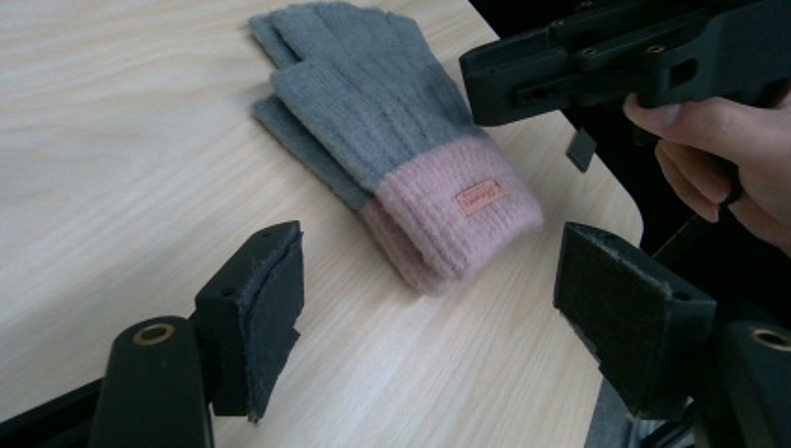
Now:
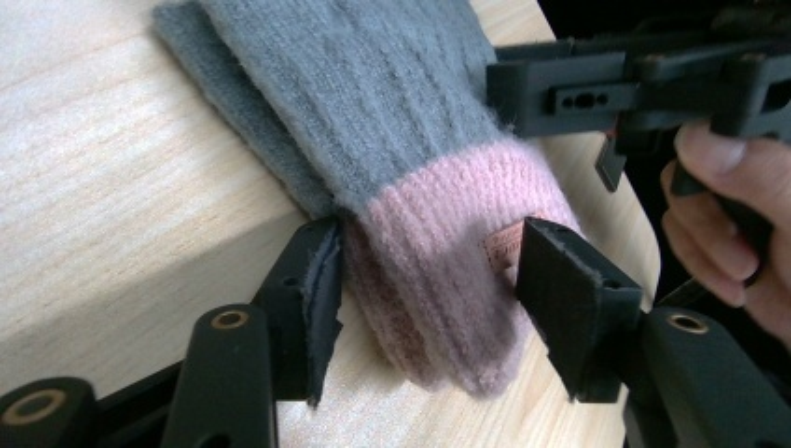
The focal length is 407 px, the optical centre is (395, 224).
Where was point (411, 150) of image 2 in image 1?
[401, 154]
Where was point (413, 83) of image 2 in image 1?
[397, 115]
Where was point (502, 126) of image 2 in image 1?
[462, 128]
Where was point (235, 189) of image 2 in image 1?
[305, 192]
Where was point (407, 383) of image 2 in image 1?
[422, 298]
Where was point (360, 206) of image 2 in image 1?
[375, 185]
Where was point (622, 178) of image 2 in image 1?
[593, 159]
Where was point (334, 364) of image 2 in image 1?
[373, 286]
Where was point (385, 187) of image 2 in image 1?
[386, 174]
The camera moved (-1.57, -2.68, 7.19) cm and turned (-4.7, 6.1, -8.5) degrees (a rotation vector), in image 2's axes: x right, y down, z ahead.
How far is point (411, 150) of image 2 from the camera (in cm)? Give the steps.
Match in image 1: (401, 154)
Lens distortion: small
Corrected for the turn = (401, 154) rotated by (4.7, -6.1, 8.5) degrees = (370, 117)
Shift in x = 370 - 411 = -41 px
Pixels from centre = 370 - 395 = -25 px
Depth = (focal length * move right - pixels from centre * move ahead) / shift = (407 * (-1.57) - (-25) * 7.19) / (-41) = (-638.99 - (-179.75)) / (-41) = -459.24 / (-41) = 11.2 cm
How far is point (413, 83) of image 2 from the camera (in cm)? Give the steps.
Match in image 1: (397, 115)
Lens distortion: small
Corrected for the turn = (397, 115) rotated by (4.7, -6.1, 8.5) degrees = (372, 76)
Shift in x = 372 - 413 = -41 px
Pixels from centre = 372 - 395 = -23 px
Depth = (focal length * move right - pixels from centre * move ahead) / shift = (407 * (-1.57) - (-23) * 7.19) / (-41) = (-638.99 - (-165.37)) / (-41) = -473.62 / (-41) = 11.6 cm
